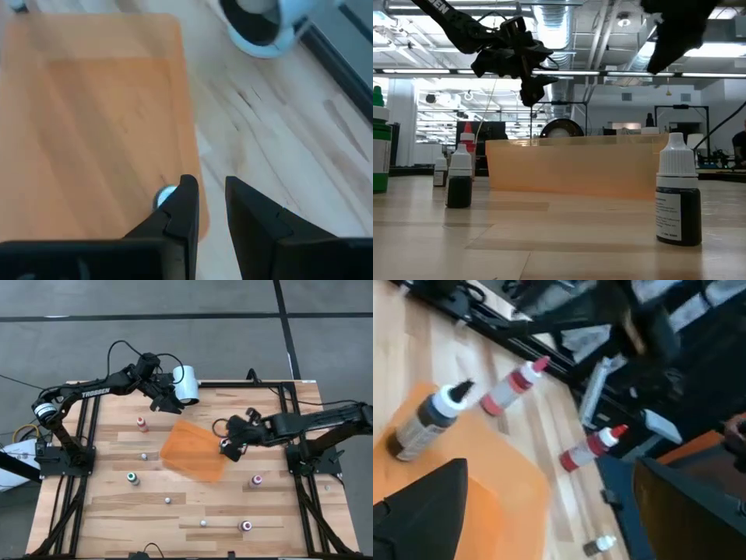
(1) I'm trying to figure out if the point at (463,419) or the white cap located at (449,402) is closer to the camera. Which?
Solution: the white cap located at (449,402)
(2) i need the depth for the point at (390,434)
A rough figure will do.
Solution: about 0.34 m
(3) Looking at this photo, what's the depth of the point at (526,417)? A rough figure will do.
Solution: about 0.59 m
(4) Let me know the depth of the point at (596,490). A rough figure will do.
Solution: about 0.64 m
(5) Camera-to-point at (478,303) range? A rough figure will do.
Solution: about 0.64 m
